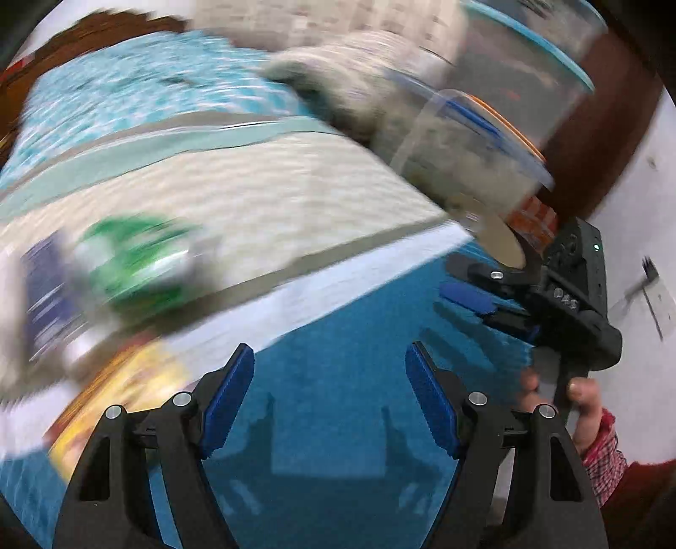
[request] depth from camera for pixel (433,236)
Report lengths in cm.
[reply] Around 34.4 centimetres
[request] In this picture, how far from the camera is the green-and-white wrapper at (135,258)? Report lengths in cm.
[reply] Around 13.2 centimetres
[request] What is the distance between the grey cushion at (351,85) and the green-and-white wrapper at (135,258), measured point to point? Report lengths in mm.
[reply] Around 641 millimetres
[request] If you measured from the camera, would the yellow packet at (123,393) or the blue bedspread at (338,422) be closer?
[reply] The yellow packet
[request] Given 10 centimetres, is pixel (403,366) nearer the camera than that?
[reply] No
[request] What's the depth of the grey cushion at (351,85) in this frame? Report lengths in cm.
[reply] Around 51.3 centimetres
